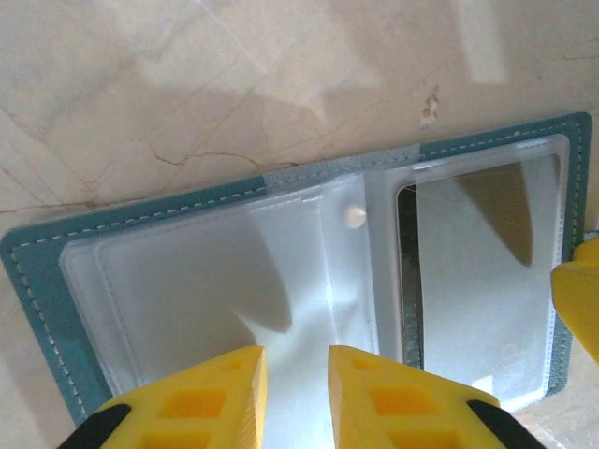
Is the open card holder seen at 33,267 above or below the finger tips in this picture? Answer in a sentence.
In the picture, the open card holder seen at 33,267 is above the finger tips.
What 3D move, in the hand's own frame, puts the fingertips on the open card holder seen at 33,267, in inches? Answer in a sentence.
The TCP reaches the open card holder seen at 33,267 after a tool-frame translation of 2.5 in to the left, 1.0 in up and 0.2 in forward.
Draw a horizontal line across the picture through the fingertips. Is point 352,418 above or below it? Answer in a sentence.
Point 352,418 appears below the fingertips in the picture.
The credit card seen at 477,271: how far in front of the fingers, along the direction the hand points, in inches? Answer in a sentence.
The along-axis distance from the fingertips to the credit card seen at 477,271 works out to 1.1 in.
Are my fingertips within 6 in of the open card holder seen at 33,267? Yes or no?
yes
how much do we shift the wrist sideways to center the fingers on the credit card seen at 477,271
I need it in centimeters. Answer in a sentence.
The left/right displacement of the credit card seen at 477,271 relative to the tool tip is 5.6 cm to the right.
